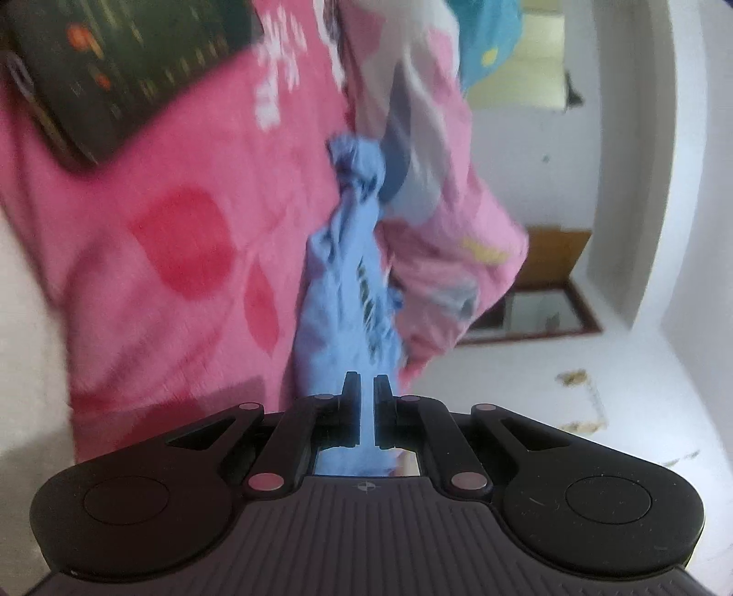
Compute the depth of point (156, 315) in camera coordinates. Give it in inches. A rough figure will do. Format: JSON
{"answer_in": 4}

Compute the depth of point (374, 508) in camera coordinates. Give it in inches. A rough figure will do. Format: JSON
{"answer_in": 2}

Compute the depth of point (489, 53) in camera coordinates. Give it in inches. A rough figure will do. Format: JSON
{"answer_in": 22}

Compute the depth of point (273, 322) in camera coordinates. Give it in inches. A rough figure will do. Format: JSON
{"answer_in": 7}

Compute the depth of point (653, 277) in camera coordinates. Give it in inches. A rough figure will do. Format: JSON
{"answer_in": 75}

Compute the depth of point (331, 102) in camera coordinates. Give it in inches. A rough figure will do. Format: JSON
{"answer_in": 14}

